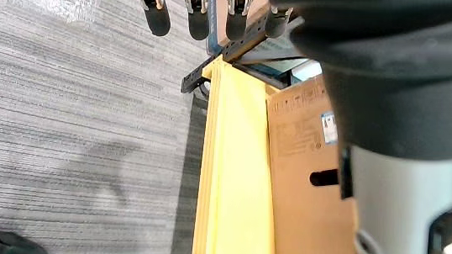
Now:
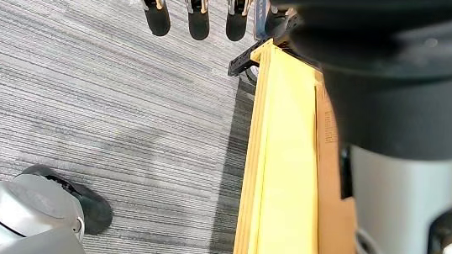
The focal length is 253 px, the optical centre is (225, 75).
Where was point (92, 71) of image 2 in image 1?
[22, 99]
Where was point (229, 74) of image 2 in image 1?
[183, 91]
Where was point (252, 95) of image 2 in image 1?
[206, 111]
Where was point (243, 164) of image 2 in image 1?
[198, 184]
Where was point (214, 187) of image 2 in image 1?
[170, 214]
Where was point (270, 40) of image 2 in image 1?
[220, 57]
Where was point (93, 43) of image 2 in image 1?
[23, 67]
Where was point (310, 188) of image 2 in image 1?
[265, 205]
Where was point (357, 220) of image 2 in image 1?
on the gripper
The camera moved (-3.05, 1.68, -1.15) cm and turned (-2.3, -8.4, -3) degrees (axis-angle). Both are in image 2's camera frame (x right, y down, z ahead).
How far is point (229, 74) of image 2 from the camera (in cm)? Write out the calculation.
Same point in image 1: (183, 91)
Lens distortion: small
Without the rotation = (183, 91) rotated by (2.3, 8.4, 3) degrees = (220, 79)
Disparity in x = 220 - 229 = -9 px, too small to triangulate
Estimated depth ≈ 77.8 cm
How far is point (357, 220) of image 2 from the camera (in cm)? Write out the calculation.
Same point in image 1: it moves with the camera, so can't triangulate
Estimated depth ≈ 6.0 cm
